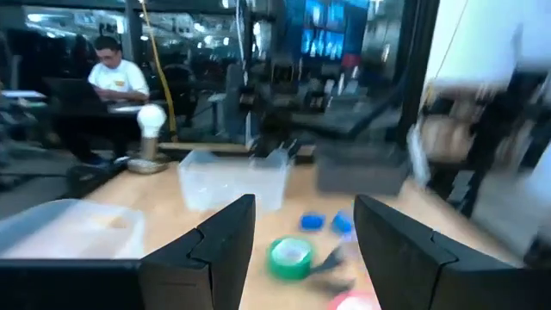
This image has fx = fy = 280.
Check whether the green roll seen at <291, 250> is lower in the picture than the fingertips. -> yes
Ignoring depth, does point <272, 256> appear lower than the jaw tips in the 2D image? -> yes
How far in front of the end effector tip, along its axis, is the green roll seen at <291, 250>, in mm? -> 211 mm
